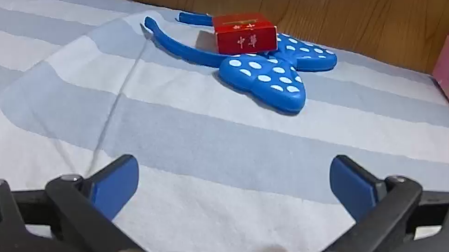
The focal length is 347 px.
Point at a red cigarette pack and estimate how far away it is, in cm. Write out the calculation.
Location: (244, 40)
Edge pixels: (215, 35), (276, 32)
Size in pixels = √((276 - 215)² + (35 - 32)²) = 61 px
Real size ≈ 5.5 cm
Depth = focal length · real size / size in pixels = 347 · 5.5 / 61 = 31.3 cm
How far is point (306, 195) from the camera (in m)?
0.189
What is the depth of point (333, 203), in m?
0.186
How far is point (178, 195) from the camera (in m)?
0.171
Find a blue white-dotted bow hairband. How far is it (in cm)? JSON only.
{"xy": [268, 78], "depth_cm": 27.9}
